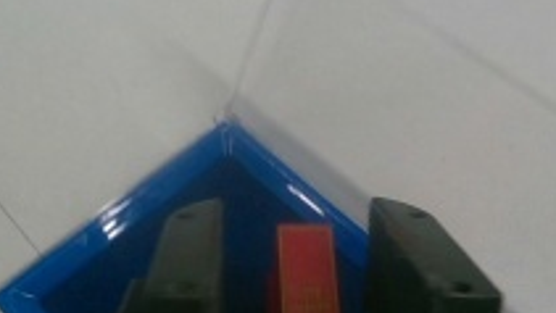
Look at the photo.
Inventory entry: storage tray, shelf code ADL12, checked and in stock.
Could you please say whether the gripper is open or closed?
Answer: It is open.
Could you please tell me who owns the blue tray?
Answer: The photo can't show that.
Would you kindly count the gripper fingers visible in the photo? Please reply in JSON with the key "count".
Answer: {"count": 2}
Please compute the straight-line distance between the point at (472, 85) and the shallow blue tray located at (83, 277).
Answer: 0.149 m
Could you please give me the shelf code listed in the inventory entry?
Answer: ADL12
